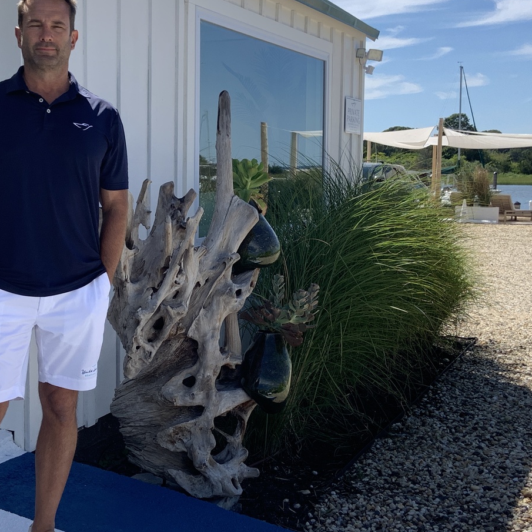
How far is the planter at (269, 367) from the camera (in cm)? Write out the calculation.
Edges: (271, 333), (267, 412)
Real size ≈ 35.3 cm
Apparent size = √((271 - 267)² + (412 - 333)²) = 79 px
Focal length ≈ 710 px
Distance from the camera = focal length · real size / apparent size = 710 · 35.3 / 79 = 317.3 cm
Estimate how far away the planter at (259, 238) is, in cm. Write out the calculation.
Edges: (264, 216), (233, 272)
Real size ≈ 29.6 cm
Apparent size = √((264 - 233)² + (272 - 216)²) = 64 px
Distance from the camera = focal length · real size / apparent size = 710 · 29.6 / 64 = 328.4 cm
